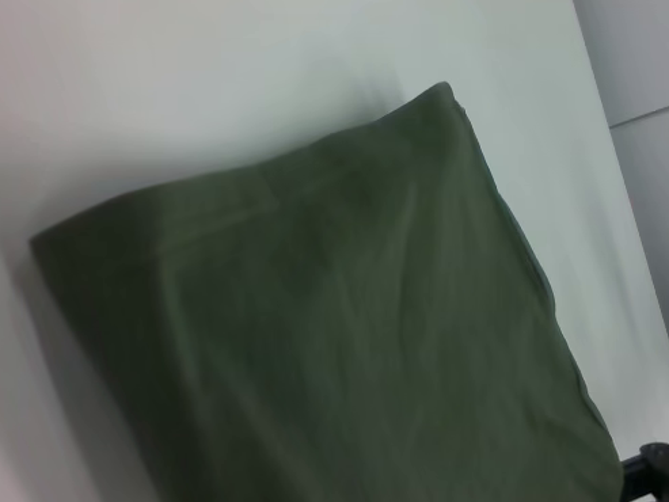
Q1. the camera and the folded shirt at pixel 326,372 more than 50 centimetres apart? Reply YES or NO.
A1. NO

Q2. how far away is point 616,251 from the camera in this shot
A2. 70.3 centimetres

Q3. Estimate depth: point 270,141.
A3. 34.2 centimetres

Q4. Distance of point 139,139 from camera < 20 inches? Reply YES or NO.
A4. YES

